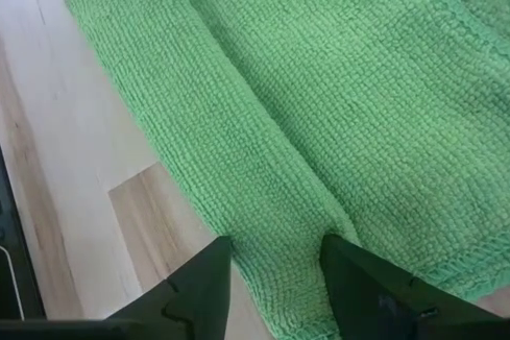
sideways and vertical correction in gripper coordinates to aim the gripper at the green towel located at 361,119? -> right 2.8 cm / up 3.8 cm
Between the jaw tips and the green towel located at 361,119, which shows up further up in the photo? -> the green towel located at 361,119
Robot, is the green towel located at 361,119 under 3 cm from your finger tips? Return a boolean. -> false
